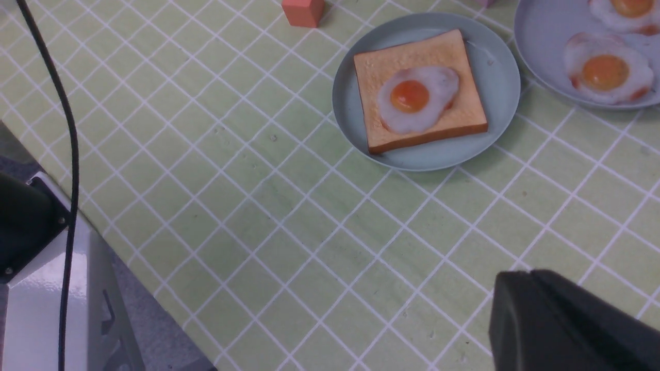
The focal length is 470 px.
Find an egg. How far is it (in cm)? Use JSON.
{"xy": [418, 91], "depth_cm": 46.9}
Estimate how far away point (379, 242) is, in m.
0.45
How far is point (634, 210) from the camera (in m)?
0.41
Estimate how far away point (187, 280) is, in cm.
47.4
